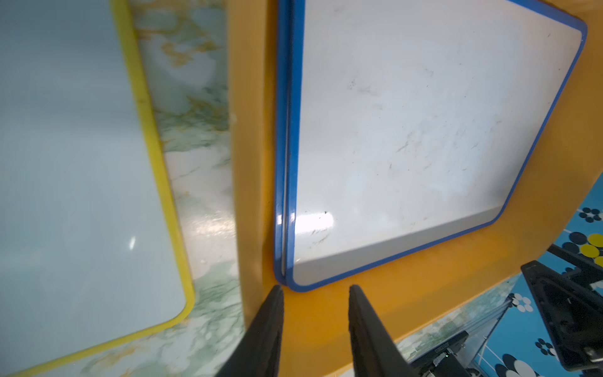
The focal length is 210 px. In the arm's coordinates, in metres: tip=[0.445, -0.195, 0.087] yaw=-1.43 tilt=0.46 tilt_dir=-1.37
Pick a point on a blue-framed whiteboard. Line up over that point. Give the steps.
Blue-framed whiteboard: at (419, 89)
Spot straight below the gripper: (273, 222)
Error right in the picture ~ 0.109 m
Error up in the picture ~ 0.075 m
Picture right, in the arm's axes = (cos(yaw), sin(yaw)) = (cos(-1.43), sin(-1.43)) = (0.140, -0.990)
Picture up, in the arm's axes = (-sin(yaw), cos(yaw)) = (0.990, 0.140)
Move = error right * picture right + error up * picture up = 0.109 * (0.140, -0.990) + 0.075 * (0.990, 0.140) = (0.090, -0.097) m
New position = tip + move = (0.445, -0.195) + (0.090, -0.097) = (0.535, -0.292) m
Length of the move = sqrt(0.090**2 + (-0.097)**2) = 0.132 m
Lined up before the move (within 0.02 m)? 0.132 >= 0.02, so no
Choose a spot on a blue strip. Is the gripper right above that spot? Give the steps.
Blue strip: at (290, 59)
Spot straight below the gripper: (273, 222)
Error right in the picture ~ 0.015 m
Error up in the picture ~ 0.091 m
Picture right, in the arm's axes = (cos(yaw), sin(yaw)) = (cos(-1.43), sin(-1.43)) = (0.140, -0.990)
Picture up, in the arm's axes = (-sin(yaw), cos(yaw)) = (0.990, 0.140)
Move = error right * picture right + error up * picture up = 0.015 * (0.140, -0.990) + 0.091 * (0.990, 0.140) = (0.092, -0.002) m
New position = tip + move = (0.445, -0.195) + (0.092, -0.002) = (0.537, -0.197) m
Length of the move = sqrt(0.092**2 + (-0.002)**2) = 0.092 m
Lined up (within 0.02 m)? 0.092 >= 0.02, so no
